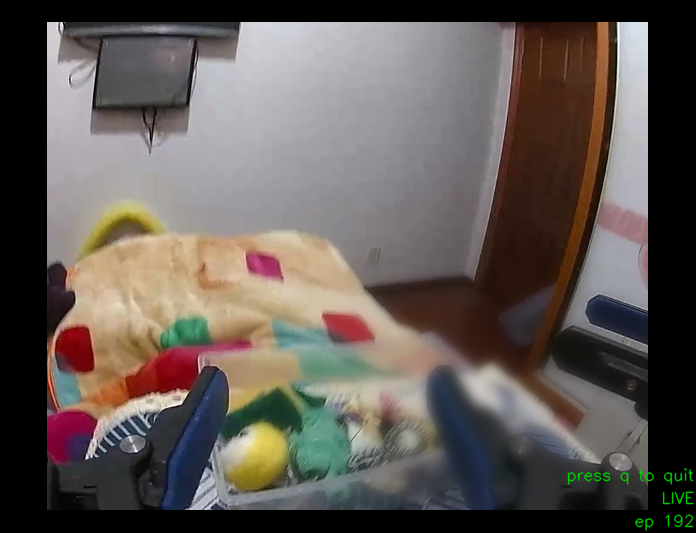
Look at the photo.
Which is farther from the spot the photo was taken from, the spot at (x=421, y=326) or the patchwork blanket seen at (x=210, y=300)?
Between the spot at (x=421, y=326) and the patchwork blanket seen at (x=210, y=300), the more distant from the lens is the spot at (x=421, y=326).

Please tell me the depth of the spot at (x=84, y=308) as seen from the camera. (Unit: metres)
Looking through the camera, the spot at (x=84, y=308) is about 0.5 meters away.

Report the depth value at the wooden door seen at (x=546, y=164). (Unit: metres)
The wooden door seen at (x=546, y=164) has a depth from the camera of 1.9 meters.

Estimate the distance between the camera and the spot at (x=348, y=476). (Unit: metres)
Along the camera's viewing axis, the spot at (x=348, y=476) is 0.2 meters out.

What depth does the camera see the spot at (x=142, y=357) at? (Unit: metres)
Looking through the camera, the spot at (x=142, y=357) is about 0.5 meters away.

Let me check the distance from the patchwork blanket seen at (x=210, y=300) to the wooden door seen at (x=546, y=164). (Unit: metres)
The wooden door seen at (x=546, y=164) lies at a distance from the patchwork blanket seen at (x=210, y=300) of about 2.0 meters.

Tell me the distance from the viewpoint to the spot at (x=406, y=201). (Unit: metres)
The spot at (x=406, y=201) appears at a camera distance of 2.0 meters.

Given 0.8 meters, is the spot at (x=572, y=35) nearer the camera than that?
No.

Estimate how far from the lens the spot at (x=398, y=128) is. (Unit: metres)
In this image, the depth of the spot at (x=398, y=128) is roughly 1.8 meters.

